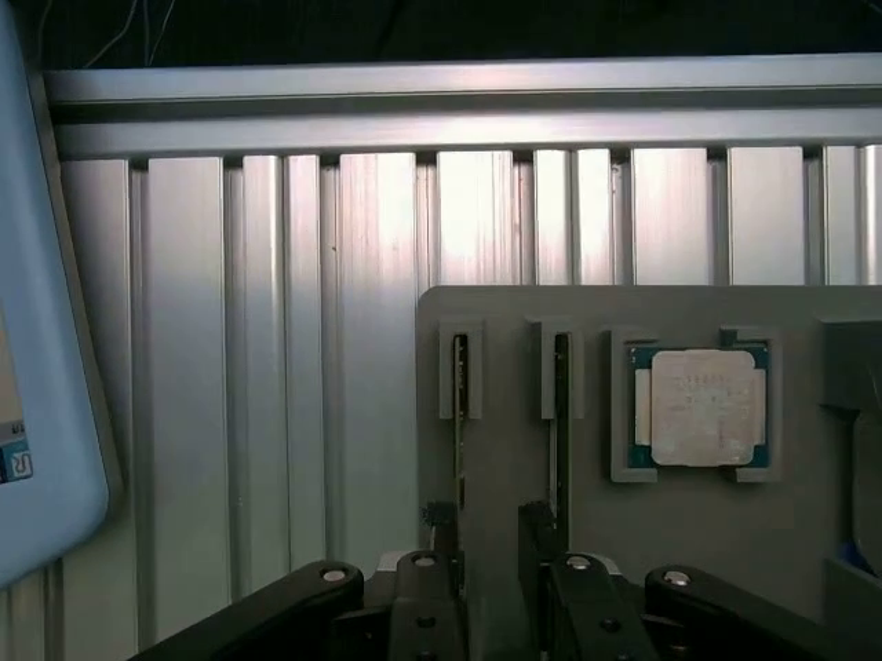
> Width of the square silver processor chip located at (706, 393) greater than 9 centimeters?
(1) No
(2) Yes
1
